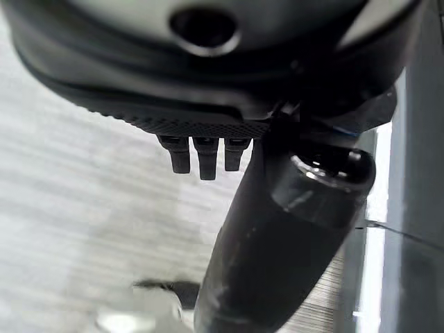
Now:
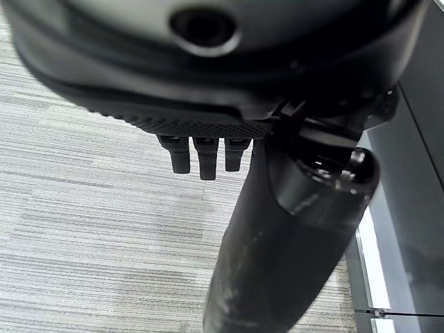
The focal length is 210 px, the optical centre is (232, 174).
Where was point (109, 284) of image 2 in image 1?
hidden
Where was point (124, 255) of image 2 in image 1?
hidden
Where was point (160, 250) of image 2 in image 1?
hidden
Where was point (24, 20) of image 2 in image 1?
on the gripper
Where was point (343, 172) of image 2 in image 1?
on the gripper
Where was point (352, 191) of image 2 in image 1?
on the gripper
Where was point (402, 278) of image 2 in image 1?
[397, 195]
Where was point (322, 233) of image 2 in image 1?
on the gripper
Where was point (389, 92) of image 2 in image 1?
on the gripper
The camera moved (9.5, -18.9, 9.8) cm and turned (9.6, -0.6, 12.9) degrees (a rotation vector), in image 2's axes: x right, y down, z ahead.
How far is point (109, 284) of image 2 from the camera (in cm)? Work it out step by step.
In image 1: hidden, so can't triangulate
Estimated depth ≈ 43.9 cm
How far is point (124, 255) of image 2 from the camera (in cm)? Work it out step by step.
In image 1: hidden, so can't triangulate
Estimated depth ≈ 46.5 cm
